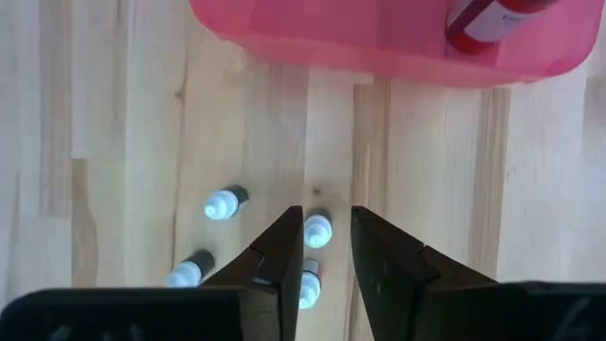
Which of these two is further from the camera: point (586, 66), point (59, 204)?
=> Point (59, 204).
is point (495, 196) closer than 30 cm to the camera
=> Yes.
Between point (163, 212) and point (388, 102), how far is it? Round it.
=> 18 cm.
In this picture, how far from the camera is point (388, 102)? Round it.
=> 21 cm.
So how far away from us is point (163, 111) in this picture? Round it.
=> 23 cm.
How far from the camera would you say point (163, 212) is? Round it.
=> 23 cm.
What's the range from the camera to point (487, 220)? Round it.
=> 21 cm.
